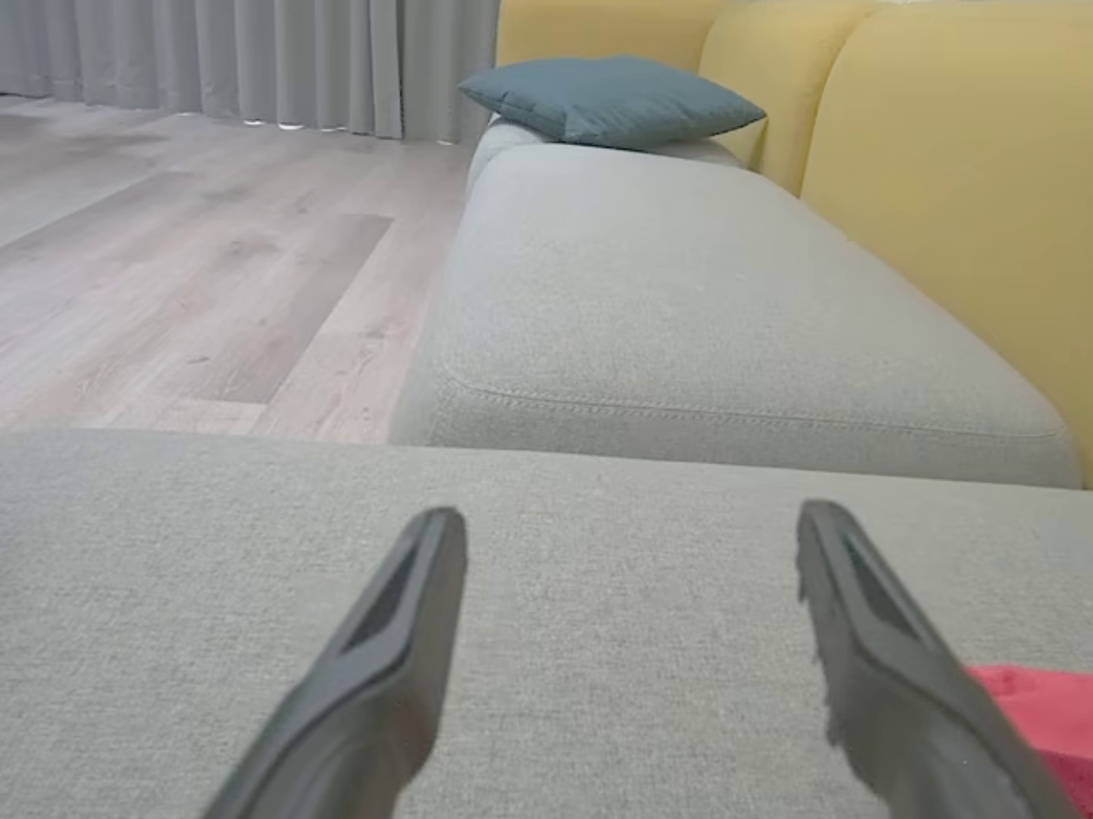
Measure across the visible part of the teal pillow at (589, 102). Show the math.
Real span ≈ 57.1 cm
Opposite edges: (476, 102), (750, 102)
Span in pixels = 750 - 476 = 274 px
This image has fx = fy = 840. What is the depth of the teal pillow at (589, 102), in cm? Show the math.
Depth = focal length * real span / span in pixels = 840 * 57.1 / 274 = 175.1 cm
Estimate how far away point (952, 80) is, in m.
1.06
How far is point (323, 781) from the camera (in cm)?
6.7
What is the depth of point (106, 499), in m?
0.37
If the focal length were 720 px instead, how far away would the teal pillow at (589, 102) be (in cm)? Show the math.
Depth = focal length * real span / span in pixels = 720 * 57.1 / 274 = 150.0 cm
